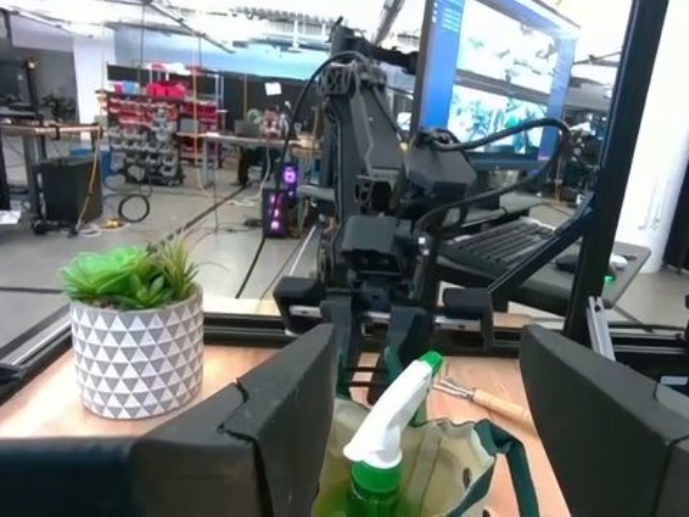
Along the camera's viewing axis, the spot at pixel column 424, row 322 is 0.363 m out.
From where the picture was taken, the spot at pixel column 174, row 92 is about 5.208 m away.
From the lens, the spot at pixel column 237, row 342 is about 0.677 m away.
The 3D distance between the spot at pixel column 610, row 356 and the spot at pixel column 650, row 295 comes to 3.338 m.
